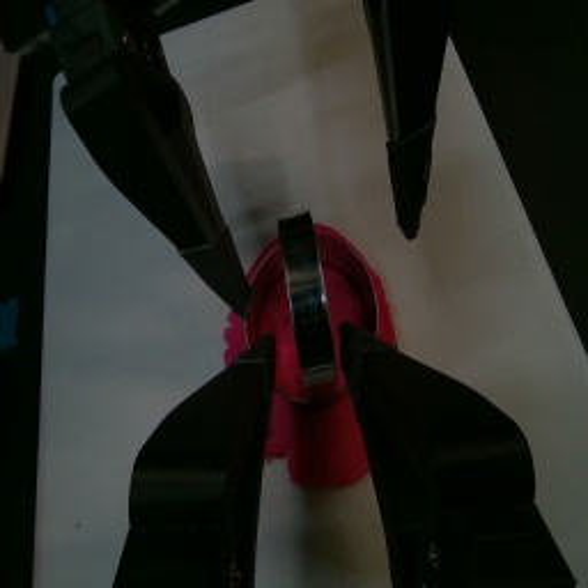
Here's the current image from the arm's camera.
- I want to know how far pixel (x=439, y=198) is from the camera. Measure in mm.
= 183
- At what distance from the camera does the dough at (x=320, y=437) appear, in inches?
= 6.0
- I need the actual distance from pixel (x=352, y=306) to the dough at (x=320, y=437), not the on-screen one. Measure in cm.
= 4.5
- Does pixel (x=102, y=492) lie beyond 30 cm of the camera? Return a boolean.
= false
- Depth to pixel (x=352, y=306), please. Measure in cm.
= 15.9
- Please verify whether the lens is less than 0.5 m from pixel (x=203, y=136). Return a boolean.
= true
